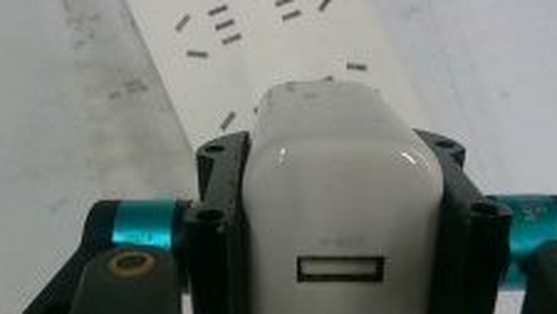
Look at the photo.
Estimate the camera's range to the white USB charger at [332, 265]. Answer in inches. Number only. 3.4
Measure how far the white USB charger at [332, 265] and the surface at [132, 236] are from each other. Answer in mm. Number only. 33
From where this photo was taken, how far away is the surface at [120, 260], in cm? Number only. 7.6
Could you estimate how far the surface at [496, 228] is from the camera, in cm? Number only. 8.0
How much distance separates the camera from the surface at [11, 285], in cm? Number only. 21.0
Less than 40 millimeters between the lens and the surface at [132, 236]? no
